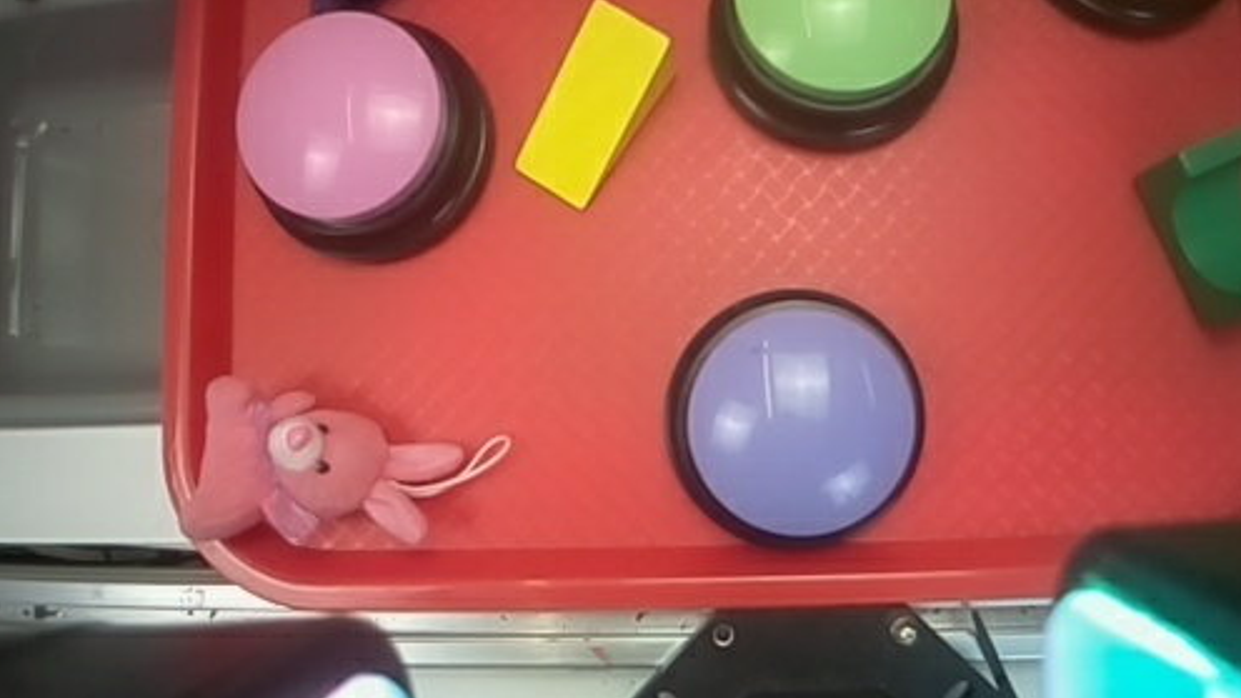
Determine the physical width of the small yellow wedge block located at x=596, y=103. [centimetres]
I'd put it at 3.1 cm.

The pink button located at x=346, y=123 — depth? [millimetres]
Approximately 260 mm.

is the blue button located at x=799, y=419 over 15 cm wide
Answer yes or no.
No.

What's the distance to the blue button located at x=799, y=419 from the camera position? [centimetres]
Roughly 24.7 cm.

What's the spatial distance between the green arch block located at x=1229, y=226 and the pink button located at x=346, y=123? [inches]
That's roughly 11.6 in.

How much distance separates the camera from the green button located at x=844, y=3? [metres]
Depth: 0.259 m.

